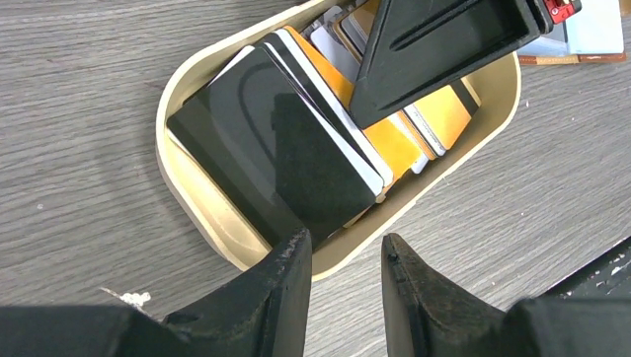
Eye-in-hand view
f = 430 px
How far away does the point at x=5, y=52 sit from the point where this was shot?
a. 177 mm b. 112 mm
a
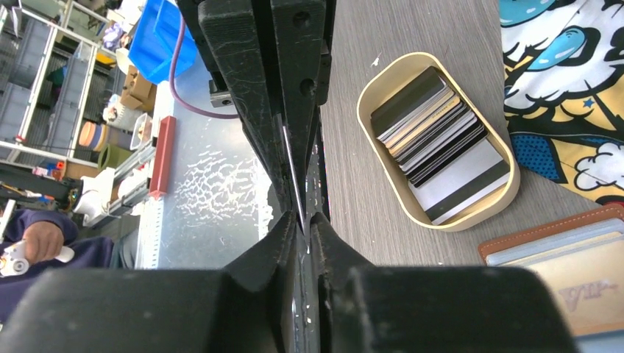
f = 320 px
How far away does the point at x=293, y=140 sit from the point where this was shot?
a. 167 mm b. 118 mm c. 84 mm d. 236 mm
a
